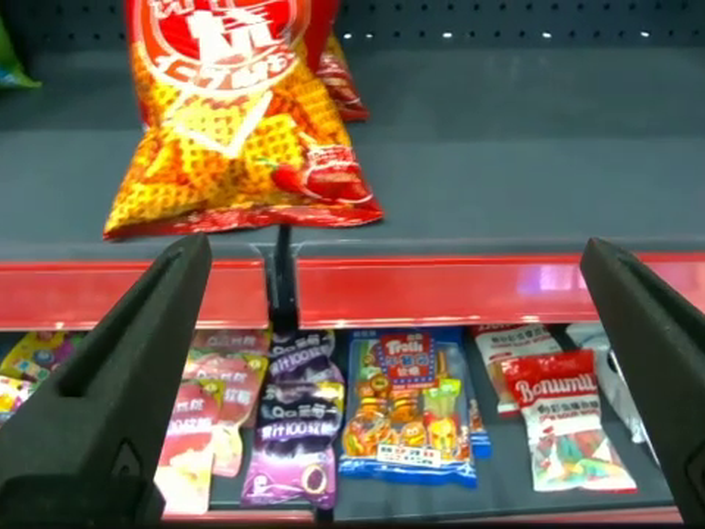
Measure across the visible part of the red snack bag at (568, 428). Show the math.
Physical size ≈ 14.0 cm
Edge pixels: (549, 355), (585, 488)
Apparent size = √((585 - 549)² + (488 - 355)²) = 138 px
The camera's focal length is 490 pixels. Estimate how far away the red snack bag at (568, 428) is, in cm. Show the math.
Depth = focal length · physical size / apparent size = 490 · 14.0 / 138 = 49.7 cm
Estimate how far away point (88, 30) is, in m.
0.386
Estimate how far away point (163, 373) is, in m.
0.095
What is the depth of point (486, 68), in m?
0.370
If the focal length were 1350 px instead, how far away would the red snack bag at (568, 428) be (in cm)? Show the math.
Depth = focal length · physical size / apparent size = 1350 · 14.0 / 138 = 137.0 cm
